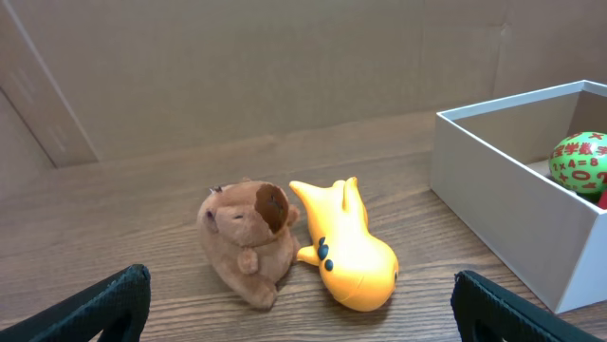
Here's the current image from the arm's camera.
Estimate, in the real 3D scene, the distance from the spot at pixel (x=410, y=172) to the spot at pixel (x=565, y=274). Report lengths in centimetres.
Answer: 22.8 centimetres.
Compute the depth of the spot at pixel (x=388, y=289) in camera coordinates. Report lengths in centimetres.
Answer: 23.5 centimetres.
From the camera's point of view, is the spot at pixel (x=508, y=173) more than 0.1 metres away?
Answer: Yes.
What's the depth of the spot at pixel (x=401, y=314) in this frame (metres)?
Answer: 0.252 metres.
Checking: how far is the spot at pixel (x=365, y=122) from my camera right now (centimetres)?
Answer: 59.7 centimetres.
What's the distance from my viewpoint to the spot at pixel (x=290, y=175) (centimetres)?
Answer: 47.2 centimetres.
